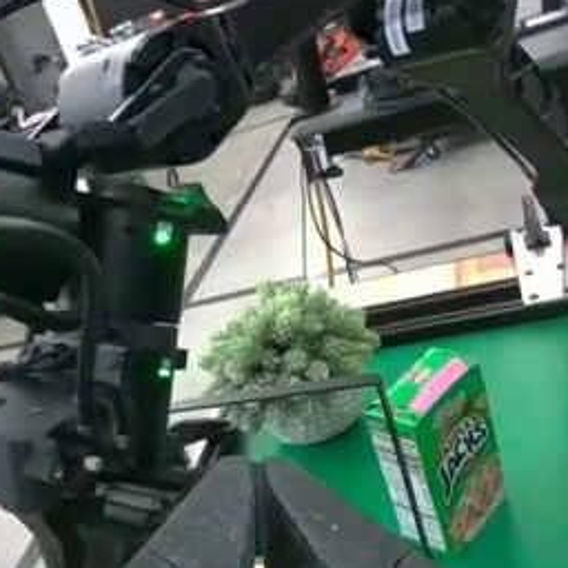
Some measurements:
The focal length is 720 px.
* **the green cereal box at (438, 396) grasp width:** 8.1 cm
* **the green cereal box at (438, 396) end-to-end length:** 12.9 cm
